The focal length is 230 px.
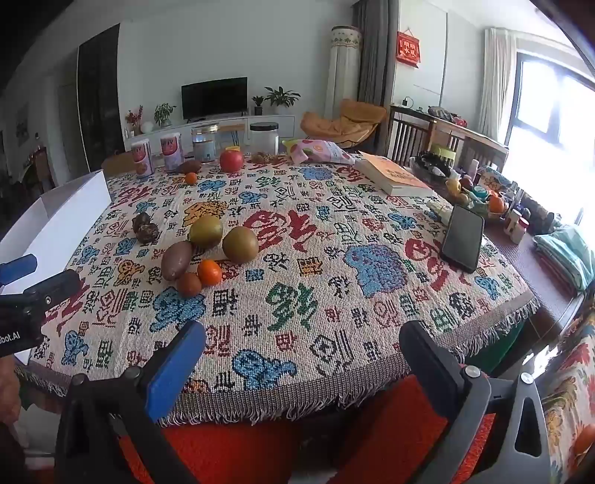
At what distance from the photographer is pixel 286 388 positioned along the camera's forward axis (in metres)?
0.18

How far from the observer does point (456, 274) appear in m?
0.30

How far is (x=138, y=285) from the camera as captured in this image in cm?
25.9

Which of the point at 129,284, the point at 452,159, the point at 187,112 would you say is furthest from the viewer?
the point at 187,112

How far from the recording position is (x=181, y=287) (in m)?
0.24

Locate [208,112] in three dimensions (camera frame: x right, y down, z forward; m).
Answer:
(-1.174, -1.830, 2.342)

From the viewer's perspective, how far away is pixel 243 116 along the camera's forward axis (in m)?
2.43

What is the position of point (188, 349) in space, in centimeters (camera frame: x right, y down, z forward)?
(-5.1, 4.2, 8.9)

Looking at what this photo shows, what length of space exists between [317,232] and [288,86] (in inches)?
114.56

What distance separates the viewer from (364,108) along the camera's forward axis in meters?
2.00

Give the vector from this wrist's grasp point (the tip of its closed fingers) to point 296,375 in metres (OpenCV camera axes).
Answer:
(-0.005, 0.075, 0.065)

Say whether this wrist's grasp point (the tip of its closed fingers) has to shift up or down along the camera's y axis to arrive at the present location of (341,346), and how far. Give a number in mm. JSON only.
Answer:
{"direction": "down", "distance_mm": 56}

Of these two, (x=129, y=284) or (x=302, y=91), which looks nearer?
(x=129, y=284)

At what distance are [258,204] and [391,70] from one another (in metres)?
2.53

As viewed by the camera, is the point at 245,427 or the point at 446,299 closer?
the point at 245,427

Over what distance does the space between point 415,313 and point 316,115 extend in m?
2.25

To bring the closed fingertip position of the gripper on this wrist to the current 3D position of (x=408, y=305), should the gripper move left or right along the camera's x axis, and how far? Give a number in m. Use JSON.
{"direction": "right", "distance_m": 0.134}

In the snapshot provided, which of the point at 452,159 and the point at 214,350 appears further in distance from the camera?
the point at 452,159

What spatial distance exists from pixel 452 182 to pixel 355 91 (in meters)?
2.35

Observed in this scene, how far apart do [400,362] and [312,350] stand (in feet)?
0.31

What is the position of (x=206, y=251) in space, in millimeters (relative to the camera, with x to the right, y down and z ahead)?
(-140, -8, 321)

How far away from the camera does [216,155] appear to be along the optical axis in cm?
60.1

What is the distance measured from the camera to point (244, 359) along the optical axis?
0.20m

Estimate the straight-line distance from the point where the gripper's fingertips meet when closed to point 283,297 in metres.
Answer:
0.14

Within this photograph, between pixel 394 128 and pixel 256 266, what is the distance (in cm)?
245.2

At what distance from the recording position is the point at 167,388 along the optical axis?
65mm

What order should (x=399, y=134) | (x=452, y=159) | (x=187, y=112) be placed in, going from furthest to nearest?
(x=187, y=112), (x=399, y=134), (x=452, y=159)
